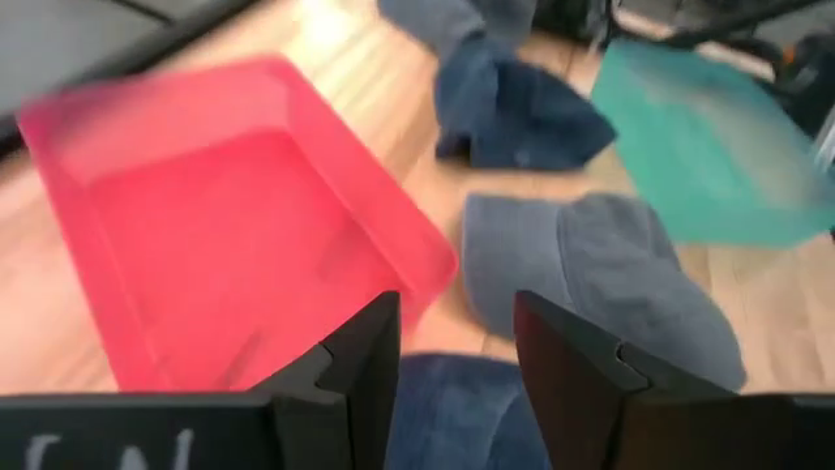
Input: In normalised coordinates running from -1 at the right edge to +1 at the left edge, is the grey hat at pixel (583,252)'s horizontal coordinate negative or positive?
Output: negative
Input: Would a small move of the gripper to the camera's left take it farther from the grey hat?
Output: yes
